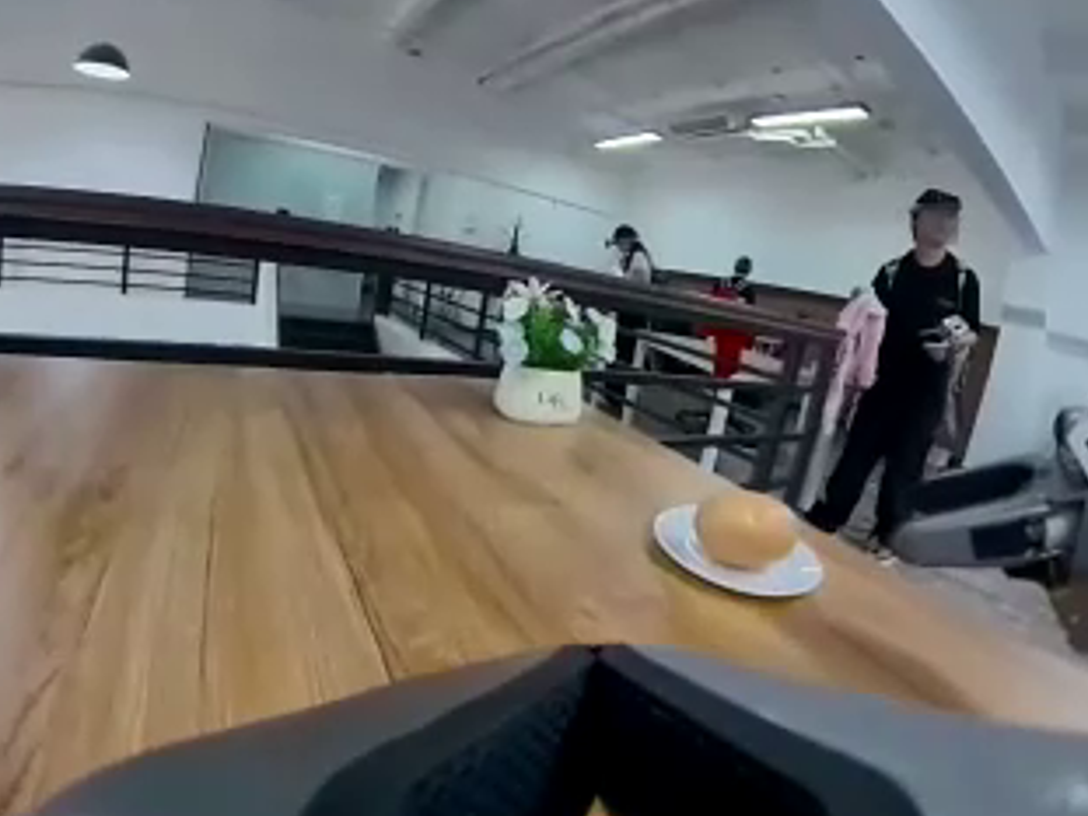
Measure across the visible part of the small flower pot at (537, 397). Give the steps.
Real size ≈ 12.3 cm
Edge pixels: (495, 393), (582, 393)
Apparent size = 582 − 495 = 87 px
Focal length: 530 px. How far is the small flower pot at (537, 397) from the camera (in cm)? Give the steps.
Distance = focal length × real size / apparent size = 530 × 12.3 / 87 = 74.9 cm
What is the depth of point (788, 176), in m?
4.99
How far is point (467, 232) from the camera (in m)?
6.08
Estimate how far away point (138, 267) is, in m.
4.78
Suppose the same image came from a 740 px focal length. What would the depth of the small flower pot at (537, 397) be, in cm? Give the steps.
Distance = focal length × real size / apparent size = 740 × 12.3 / 87 = 104.6 cm
